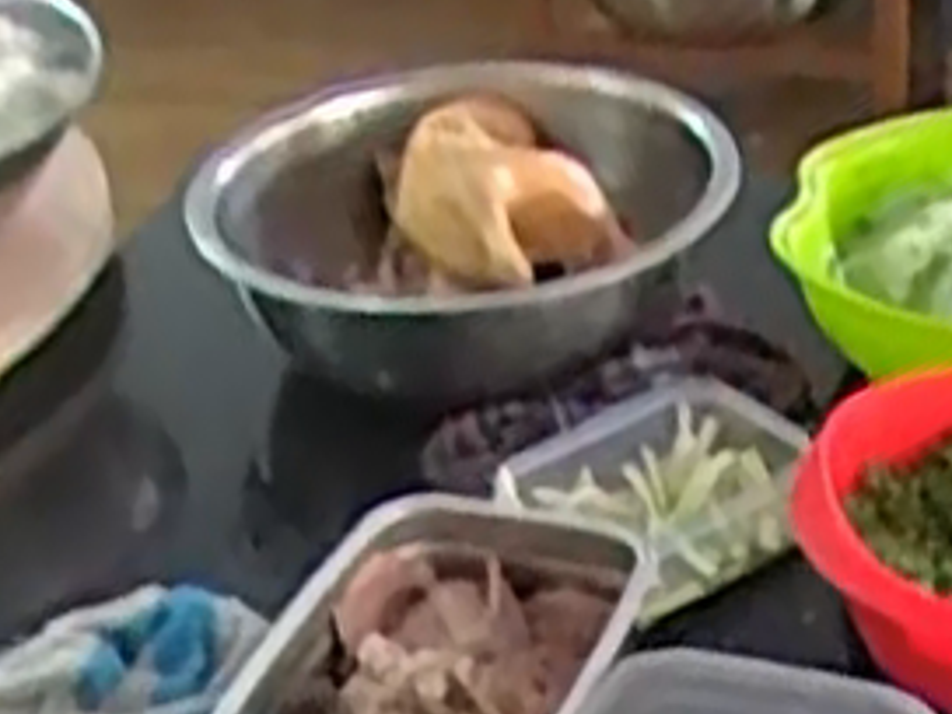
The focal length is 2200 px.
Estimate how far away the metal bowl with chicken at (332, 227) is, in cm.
132.9
